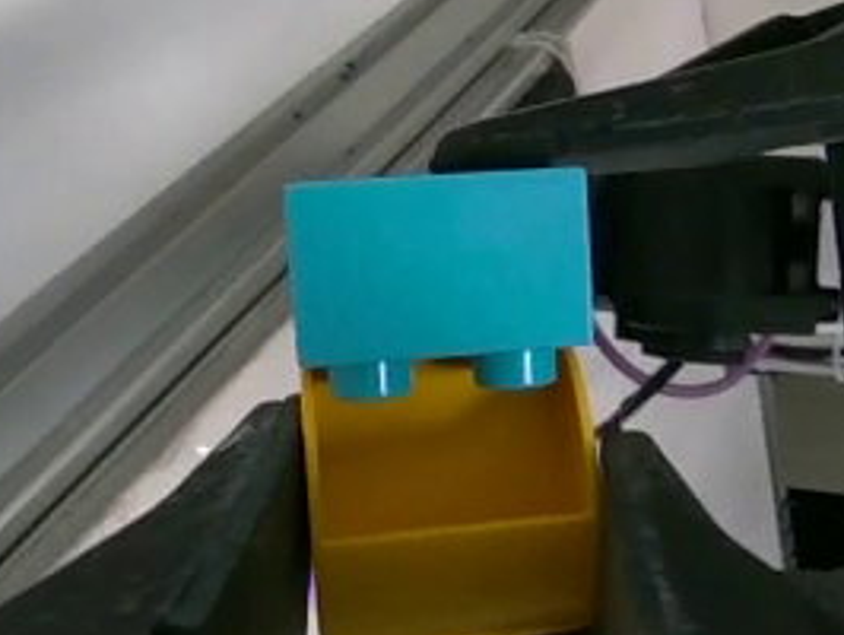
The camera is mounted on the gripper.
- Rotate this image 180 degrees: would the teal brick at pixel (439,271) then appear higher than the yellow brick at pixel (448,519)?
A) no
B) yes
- A
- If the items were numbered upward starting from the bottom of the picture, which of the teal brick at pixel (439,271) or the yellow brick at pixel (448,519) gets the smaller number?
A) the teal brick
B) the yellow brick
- B
